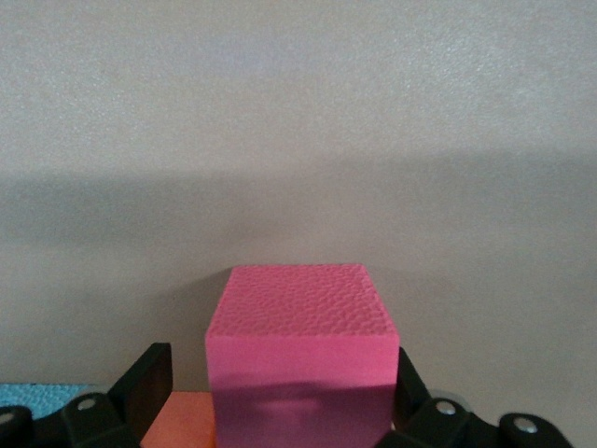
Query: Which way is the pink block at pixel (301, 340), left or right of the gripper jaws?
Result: right
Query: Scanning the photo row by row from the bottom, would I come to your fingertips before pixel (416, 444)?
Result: no
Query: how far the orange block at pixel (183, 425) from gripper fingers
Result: around 1.9in
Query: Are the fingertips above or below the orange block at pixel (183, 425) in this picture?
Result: above
